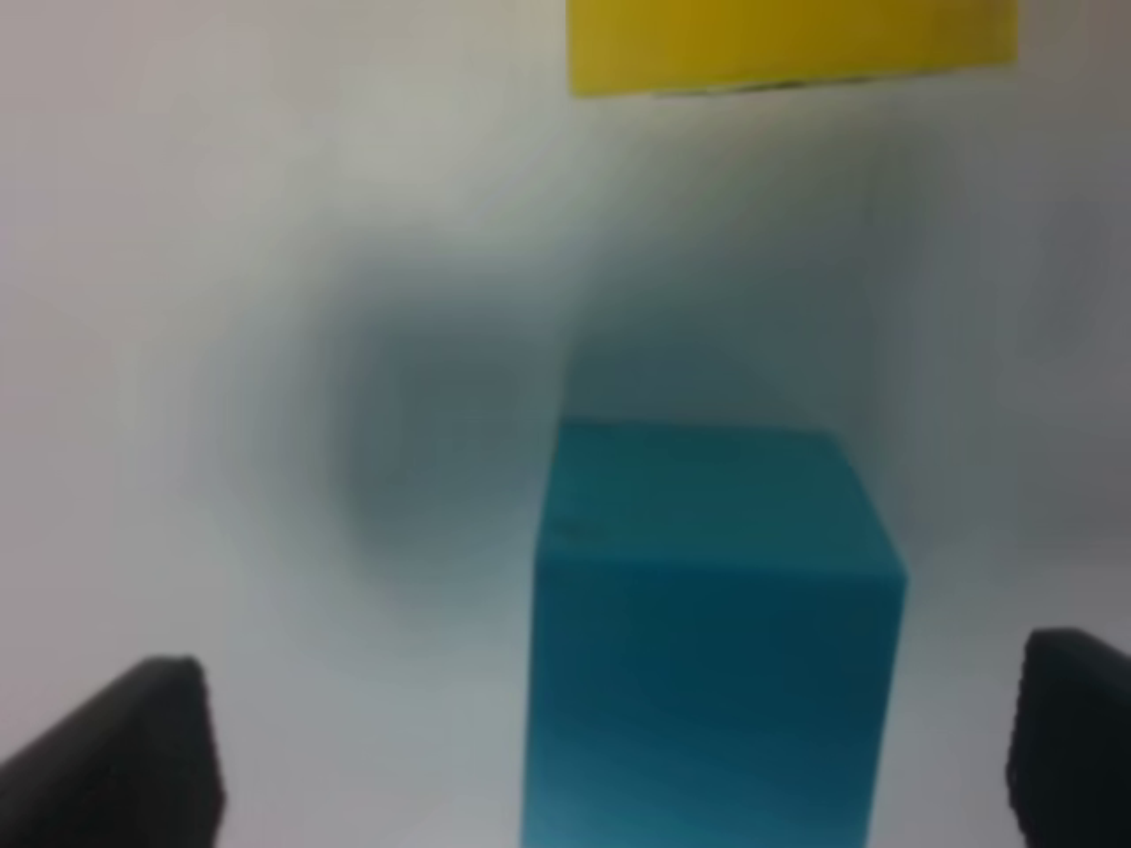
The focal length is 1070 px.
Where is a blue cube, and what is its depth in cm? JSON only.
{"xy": [707, 619], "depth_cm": 11.5}
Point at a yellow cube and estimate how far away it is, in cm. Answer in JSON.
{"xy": [792, 37], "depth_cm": 10.1}
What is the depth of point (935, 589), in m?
0.160
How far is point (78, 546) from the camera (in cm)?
16.3
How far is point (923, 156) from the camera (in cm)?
14.2
